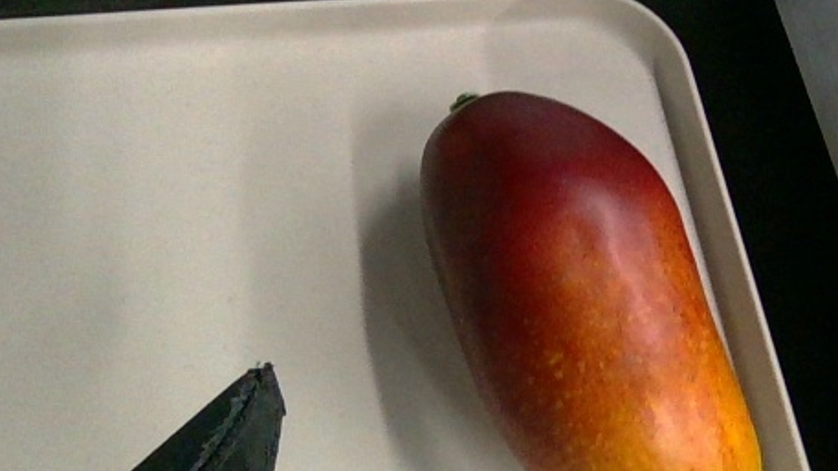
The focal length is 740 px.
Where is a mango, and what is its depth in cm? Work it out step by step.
Location: (585, 310)
Edges: (467, 358), (699, 277)
Span in the image = √((699 - 467)² + (358 - 277)²) = 246 px
Physical span ≈ 5.5 cm
Distance = focal length · physical span / span in the image = 740 · 5.5 / 246 = 16.5 cm
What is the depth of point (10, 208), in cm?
20.8
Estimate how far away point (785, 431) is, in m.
0.197
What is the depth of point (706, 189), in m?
0.224
